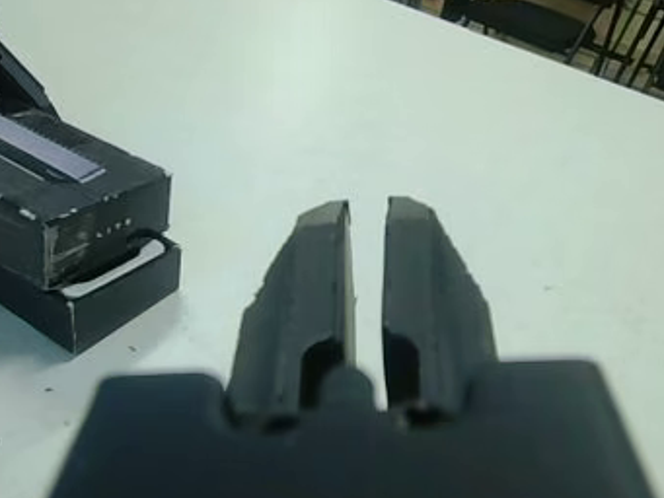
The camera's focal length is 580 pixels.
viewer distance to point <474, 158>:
0.376 m
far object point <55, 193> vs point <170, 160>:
point <170, 160>
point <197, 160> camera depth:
0.309 m
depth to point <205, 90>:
0.381 m
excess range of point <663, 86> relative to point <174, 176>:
1.615 m
